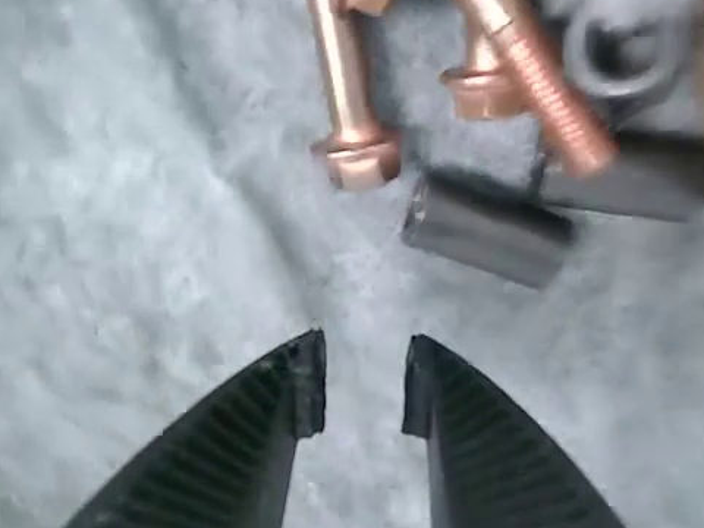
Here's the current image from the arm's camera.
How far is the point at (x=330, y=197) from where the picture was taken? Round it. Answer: 15 cm
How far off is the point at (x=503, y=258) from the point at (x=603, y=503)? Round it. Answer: 7 cm
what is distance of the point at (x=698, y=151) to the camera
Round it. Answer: 14 cm
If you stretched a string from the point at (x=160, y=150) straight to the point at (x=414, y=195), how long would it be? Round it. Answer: 6 cm
